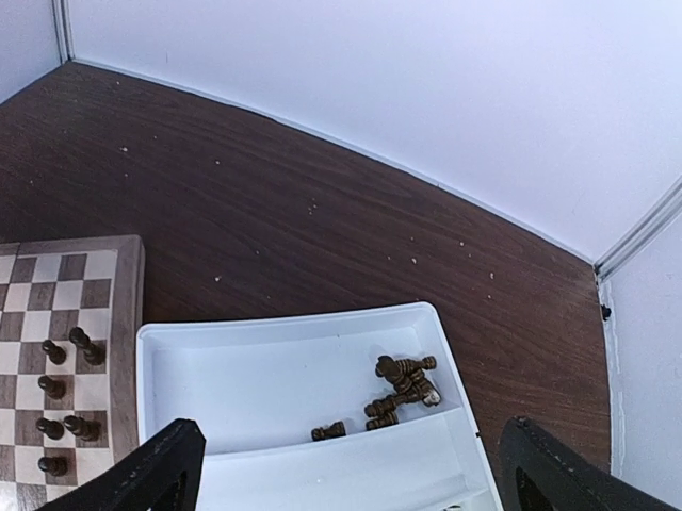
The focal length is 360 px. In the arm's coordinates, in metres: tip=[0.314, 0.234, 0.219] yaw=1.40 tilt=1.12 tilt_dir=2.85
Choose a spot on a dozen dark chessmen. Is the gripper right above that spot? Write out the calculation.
Dozen dark chessmen: at (86, 430)
Where the gripper would land: (293, 479)
Offset right in the picture ≈ -0.159 m
Offset up in the picture ≈ 0.006 m
Picture right, in the arm's axes = (cos(yaw), sin(yaw)) = (cos(1.40), sin(1.40)) = (0.170, 0.985)
Picture up, in the arm's axes = (-sin(yaw), cos(yaw)) = (-0.985, 0.170)
Move = offset right * picture right + offset up * picture up = -0.159 * (0.170, 0.985) + 0.006 * (-0.985, 0.170) = (-0.033, -0.156) m
Target = tip + move = (0.314, 0.234) + (-0.033, -0.156) = (0.281, 0.078) m
Length of the move = sqrt((-0.033)^2 + (-0.156)^2) = 0.159 m
Lined up (within 0.02 m)? 0.159 >= 0.02, so no
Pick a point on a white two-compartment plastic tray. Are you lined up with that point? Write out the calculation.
White two-compartment plastic tray: at (259, 382)
Where the gripper would land: (293, 479)
Offset right in the picture ≈ -0.034 m
Offset up in the picture ≈ 0.083 m
Picture right, in the arm's axes = (cos(yaw), sin(yaw)) = (cos(1.40), sin(1.40)) = (0.170, 0.985)
Picture up, in the arm's axes = (-sin(yaw), cos(yaw)) = (-0.985, 0.170)
Move = offset right * picture right + offset up * picture up = -0.034 * (0.170, 0.985) + 0.083 * (-0.985, 0.170) = (-0.088, -0.019) m
Target = tip + move = (0.314, 0.234) + (-0.088, -0.019) = (0.226, 0.215) m
Length of the move = sqrt((-0.088)^2 + (-0.019)^2) = 0.090 m
Lined up (within 0.02 m)? 0.090 >= 0.02, so no
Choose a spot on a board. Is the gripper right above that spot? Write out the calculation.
Board: at (62, 284)
Where the gripper would land: (293, 479)
Offset right in the picture ≈ -0.235 m
Offset up in the picture ≈ 0.129 m
Picture right, in the arm's axes = (cos(yaw), sin(yaw)) = (cos(1.40), sin(1.40)) = (0.170, 0.985)
Picture up, in the arm's axes = (-sin(yaw), cos(yaw)) = (-0.985, 0.170)
Move = offset right * picture right + offset up * picture up = -0.235 * (0.170, 0.985) + 0.129 * (-0.985, 0.170) = (-0.167, -0.210) m
Target = tip + move = (0.314, 0.234) + (-0.167, -0.210) = (0.147, 0.024) m
Length of the move = sqrt((-0.167)^2 + (-0.210)^2) = 0.268 m
Lined up (within 0.02 m)? 0.268 >= 0.02, so no
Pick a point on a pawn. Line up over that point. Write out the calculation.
Pawn: at (55, 353)
Where the gripper would land: (293, 479)
Offset right in the picture ≈ -0.206 m
Offset up in the picture ≈ 0.060 m
Picture right, in the arm's axes = (cos(yaw), sin(yaw)) = (cos(1.40), sin(1.40)) = (0.170, 0.985)
Picture up, in the arm's axes = (-sin(yaw), cos(yaw)) = (-0.985, 0.170)
Move = offset right * picture right + offset up * picture up = -0.206 * (0.170, 0.985) + 0.060 * (-0.985, 0.170) = (-0.094, -0.193) m
Target = tip + move = (0.314, 0.234) + (-0.094, -0.193) = (0.220, 0.041) m
Length of the move = sqrt((-0.094)^2 + (-0.193)^2) = 0.215 m
Lined up before the move (within 0.02 m)? 0.215 >= 0.02, so no
